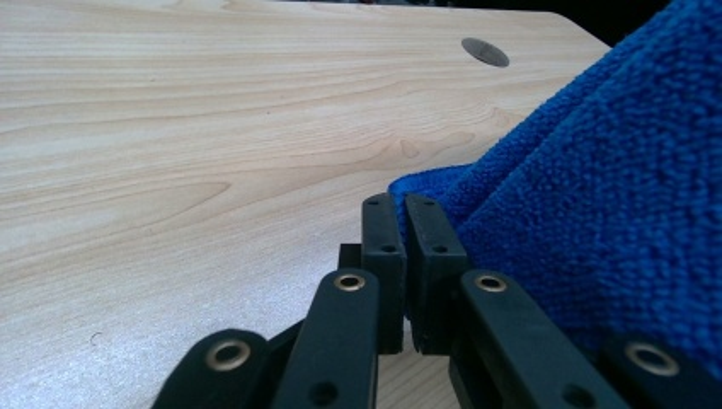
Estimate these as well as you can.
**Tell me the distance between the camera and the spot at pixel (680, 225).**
roughly 8.0 cm

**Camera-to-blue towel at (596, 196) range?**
roughly 9.5 cm

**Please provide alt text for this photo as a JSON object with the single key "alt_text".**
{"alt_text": "A black robotic gripper beside a blue towel on a light wood-grain surface."}

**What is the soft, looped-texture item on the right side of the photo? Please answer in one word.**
Towel

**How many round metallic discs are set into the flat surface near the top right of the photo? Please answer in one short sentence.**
There is one round metallic disc set into the surface.

